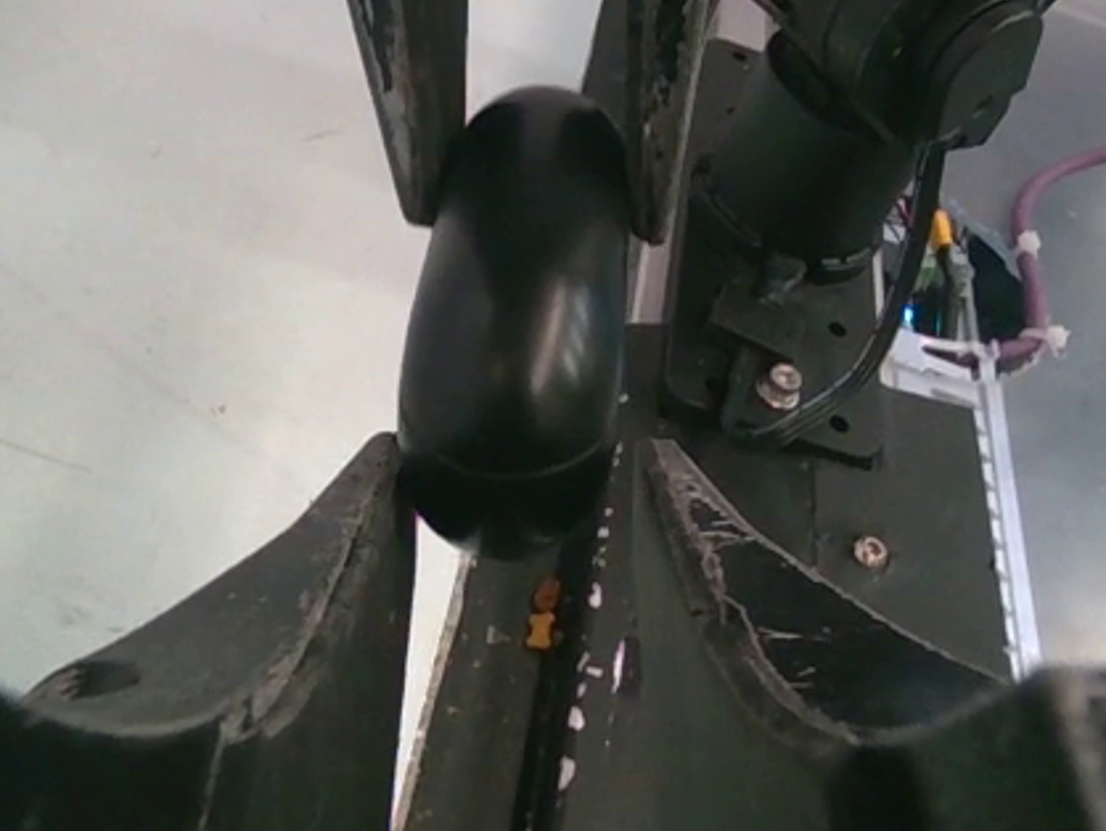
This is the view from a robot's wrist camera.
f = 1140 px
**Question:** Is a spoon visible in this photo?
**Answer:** No, there is no spoon visible in this photo.

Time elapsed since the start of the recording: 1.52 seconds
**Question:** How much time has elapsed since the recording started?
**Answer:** 1.52 seconds

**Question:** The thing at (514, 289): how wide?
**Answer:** ~24 mm

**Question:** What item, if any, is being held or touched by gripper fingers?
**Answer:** A glossy black rounded object

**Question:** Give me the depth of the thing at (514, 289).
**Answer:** ~126 mm

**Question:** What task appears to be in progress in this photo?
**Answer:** A rounded black object appears to be being passed between two grippers.

